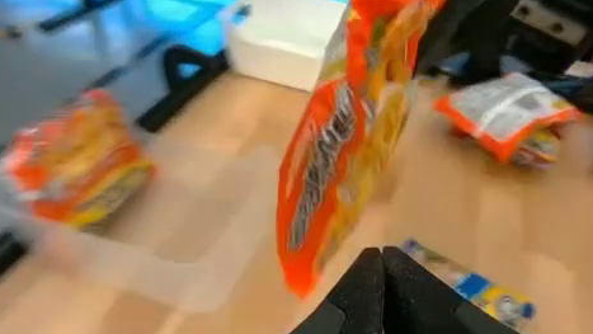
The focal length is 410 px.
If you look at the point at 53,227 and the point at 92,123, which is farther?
the point at 92,123

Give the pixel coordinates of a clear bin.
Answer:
(154,257)

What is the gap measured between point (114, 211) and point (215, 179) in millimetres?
102

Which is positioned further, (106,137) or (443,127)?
(443,127)

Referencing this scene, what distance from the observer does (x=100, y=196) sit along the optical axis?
38.0 cm

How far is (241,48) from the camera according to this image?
23.15 inches

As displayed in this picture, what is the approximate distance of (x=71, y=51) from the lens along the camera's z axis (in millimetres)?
2422

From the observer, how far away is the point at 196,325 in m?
0.333

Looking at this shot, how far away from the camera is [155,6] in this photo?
291.1cm

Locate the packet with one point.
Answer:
(349,136)

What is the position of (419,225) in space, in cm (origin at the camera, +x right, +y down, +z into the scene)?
(12.8, 6.0, 41.2)

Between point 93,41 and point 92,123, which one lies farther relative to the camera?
point 93,41

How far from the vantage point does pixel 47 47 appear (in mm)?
2441

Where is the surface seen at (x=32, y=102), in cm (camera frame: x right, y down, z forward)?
(-121.4, -29.6, 205.1)

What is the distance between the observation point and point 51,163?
1.154 feet

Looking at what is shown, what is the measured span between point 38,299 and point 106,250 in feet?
0.334

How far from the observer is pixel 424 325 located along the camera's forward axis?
0.207 ft

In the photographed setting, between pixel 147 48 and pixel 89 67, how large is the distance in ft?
1.082

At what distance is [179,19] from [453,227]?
273.9cm
